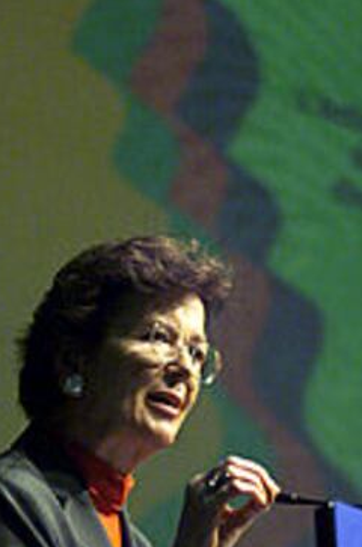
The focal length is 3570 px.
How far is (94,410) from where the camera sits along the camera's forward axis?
400 cm

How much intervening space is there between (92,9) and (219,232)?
0.43 m

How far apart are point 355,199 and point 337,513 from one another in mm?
3087

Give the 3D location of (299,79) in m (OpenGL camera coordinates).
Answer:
(0.21, 0.34, -6.30)

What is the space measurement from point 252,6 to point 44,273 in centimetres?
89

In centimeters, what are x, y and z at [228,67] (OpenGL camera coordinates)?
(8, 36, -615)

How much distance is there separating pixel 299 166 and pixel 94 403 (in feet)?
7.38

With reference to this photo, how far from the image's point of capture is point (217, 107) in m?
6.08

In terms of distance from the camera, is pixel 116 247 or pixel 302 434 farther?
pixel 302 434

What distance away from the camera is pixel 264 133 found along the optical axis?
6.17 meters

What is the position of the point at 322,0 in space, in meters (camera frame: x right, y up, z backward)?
(0.25, 0.49, -6.44)

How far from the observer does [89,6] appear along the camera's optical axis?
5.92m

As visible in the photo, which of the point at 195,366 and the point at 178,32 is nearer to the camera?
the point at 195,366

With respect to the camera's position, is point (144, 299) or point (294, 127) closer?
point (144, 299)

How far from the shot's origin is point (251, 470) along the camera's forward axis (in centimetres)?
344

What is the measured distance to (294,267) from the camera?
6.13 meters

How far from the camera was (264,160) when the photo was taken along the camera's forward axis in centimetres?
615

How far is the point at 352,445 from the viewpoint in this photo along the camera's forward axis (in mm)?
6093

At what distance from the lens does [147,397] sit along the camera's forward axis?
399 cm

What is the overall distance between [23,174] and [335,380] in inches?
30.8

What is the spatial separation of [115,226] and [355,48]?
2.83 feet
